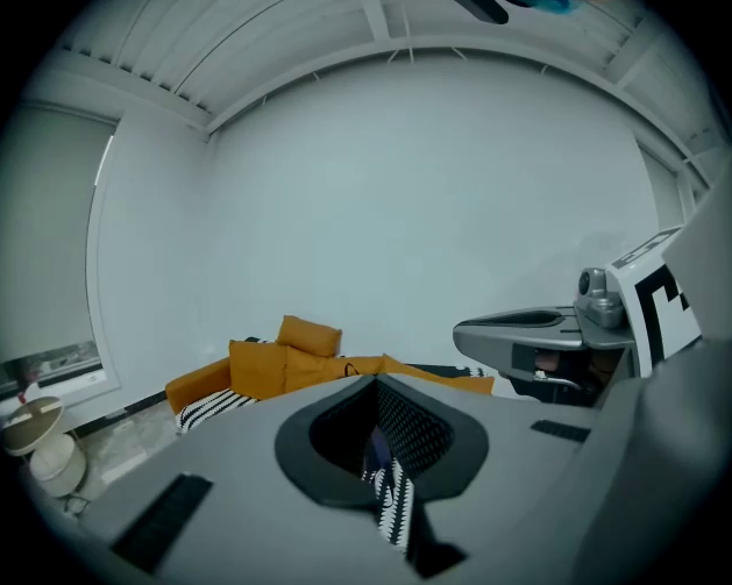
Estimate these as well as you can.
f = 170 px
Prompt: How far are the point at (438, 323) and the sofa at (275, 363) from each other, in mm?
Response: Straight line: 869 mm.

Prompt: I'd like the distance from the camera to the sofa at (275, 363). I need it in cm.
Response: It's about 85.9 cm away.

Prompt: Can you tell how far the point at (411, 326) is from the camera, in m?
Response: Its depth is about 0.830 m.

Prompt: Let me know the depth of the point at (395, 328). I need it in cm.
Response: That's 85.3 cm.

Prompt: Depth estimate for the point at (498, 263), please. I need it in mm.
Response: It's 690 mm away.

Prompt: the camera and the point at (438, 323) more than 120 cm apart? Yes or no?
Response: No

